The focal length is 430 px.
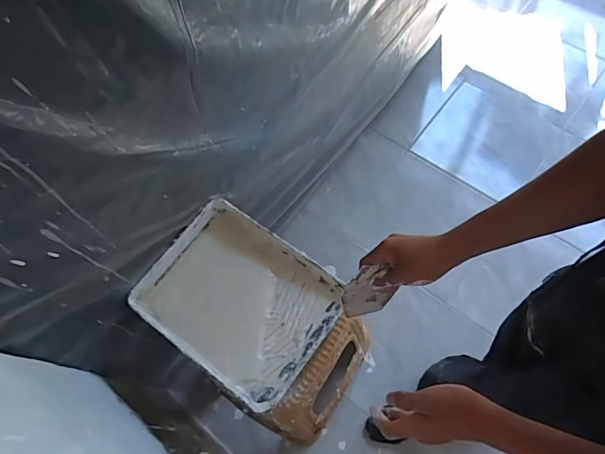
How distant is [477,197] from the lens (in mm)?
1397

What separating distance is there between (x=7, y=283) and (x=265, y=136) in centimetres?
55.5

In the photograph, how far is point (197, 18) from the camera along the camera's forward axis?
608 millimetres

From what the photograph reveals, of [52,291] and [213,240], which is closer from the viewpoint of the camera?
[52,291]

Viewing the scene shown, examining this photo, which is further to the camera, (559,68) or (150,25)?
(559,68)

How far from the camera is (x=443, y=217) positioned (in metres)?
1.394

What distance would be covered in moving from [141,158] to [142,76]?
0.409 ft

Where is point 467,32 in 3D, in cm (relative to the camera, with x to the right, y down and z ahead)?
(67.2, -79.3, 174.3)

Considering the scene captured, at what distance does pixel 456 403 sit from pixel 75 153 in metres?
0.548

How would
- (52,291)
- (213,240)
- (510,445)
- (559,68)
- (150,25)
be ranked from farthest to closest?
1. (559,68)
2. (213,240)
3. (52,291)
4. (150,25)
5. (510,445)

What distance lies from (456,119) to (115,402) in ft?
4.466

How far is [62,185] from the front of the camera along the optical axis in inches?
22.54

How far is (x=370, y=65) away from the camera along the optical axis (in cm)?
123.4

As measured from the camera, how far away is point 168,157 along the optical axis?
0.703 metres

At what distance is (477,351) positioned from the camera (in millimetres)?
1196

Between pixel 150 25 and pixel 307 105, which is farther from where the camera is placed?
pixel 307 105

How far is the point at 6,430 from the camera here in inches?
18.60

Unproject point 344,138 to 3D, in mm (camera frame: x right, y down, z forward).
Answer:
(138, -289, 1399)

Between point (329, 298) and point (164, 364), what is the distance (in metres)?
0.612

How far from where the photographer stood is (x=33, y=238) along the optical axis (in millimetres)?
580

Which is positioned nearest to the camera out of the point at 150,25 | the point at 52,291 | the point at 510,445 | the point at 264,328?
the point at 510,445

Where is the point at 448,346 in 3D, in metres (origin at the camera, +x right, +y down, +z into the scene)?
(0.413, 0.337, 1.211)

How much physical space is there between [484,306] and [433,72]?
2.896ft
